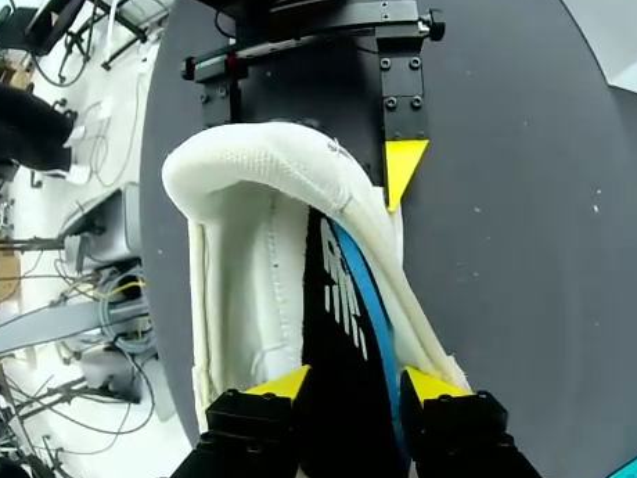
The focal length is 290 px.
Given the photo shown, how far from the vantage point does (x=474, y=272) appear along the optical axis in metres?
0.157

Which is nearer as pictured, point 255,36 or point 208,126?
point 255,36

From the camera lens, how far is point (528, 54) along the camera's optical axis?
0.490 feet

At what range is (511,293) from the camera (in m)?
0.151

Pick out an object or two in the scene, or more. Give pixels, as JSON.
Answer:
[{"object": "sneaker", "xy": [240, 286]}]

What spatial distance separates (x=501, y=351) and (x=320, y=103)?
0.201 meters

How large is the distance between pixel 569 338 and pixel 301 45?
9.98 inches

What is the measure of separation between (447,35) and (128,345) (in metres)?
1.057

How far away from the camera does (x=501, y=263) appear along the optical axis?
6.02 inches

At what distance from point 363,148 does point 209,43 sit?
17.7 cm

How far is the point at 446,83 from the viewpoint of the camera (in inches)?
6.43

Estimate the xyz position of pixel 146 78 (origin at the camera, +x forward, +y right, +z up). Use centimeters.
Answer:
(119.0, -94.3, 86.0)

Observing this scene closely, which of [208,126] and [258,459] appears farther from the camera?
[208,126]

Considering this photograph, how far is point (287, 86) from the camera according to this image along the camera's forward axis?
186 mm

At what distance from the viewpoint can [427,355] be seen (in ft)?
0.323

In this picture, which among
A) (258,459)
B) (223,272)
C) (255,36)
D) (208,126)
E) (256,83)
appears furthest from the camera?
(256,83)

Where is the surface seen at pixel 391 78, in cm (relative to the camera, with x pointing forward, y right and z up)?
(12.0, 3.1, 7.6)

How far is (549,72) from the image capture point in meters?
0.146
